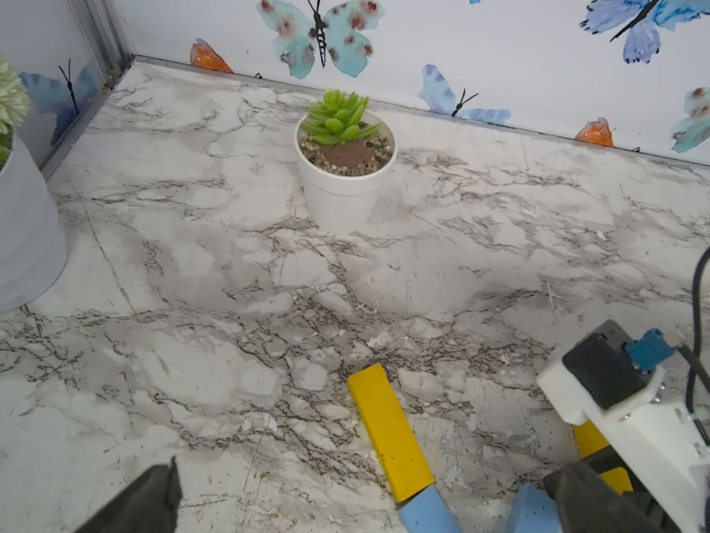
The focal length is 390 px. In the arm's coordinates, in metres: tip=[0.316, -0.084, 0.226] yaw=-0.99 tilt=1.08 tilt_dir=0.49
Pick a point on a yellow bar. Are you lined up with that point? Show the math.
Yellow bar: pixel (402, 460)
Going straight down, the gripper lands at: (309, 522)
Offset right in the image ≈ 0.064 m
Offset up in the image ≈ 0.035 m
Image right, in the arm's axes = (cos(yaw), sin(yaw)) = (cos(-0.99), sin(-0.99)) = (0.549, -0.836)
Image up, in the arm's axes = (-sin(yaw), cos(yaw)) = (0.836, 0.549)
Move = offset right × image right + offset up × image up = 0.064 × (0.549, -0.836) + 0.035 × (0.836, 0.549) = (0.064, -0.034) m
Target = tip + move = (0.316, -0.084) + (0.064, -0.034) = (0.380, -0.118) m
Length of the move = √(0.064² + (-0.034)²) = 0.072 m
Lined up (within 0.02 m)? 0.072 ≥ 0.02, so no
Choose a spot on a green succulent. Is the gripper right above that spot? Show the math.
Green succulent: pixel (333, 118)
Going straight down, the gripper lands at: (309, 522)
Offset right in the image ≈ -0.005 m, ignoring height (the point only appears right of the landing spot because of the viewpoint)
Offset up in the image ≈ 0.257 m
Image right, in the arm's axes = (cos(yaw), sin(yaw)) = (cos(-0.99), sin(-0.99)) = (0.549, -0.836)
Image up, in the arm's axes = (-sin(yaw), cos(yaw)) = (0.836, 0.549)
Move = offset right × image right + offset up × image up = -0.005 × (0.549, -0.836) + 0.257 × (0.836, 0.549) = (0.212, 0.145) m
Target = tip + move = (0.316, -0.084) + (0.212, 0.145) = (0.528, 0.061) m
Length of the move = √(0.212² + 0.145²) = 0.257 m
Lined up (within 0.02 m)? 0.257 ≥ 0.02, so no
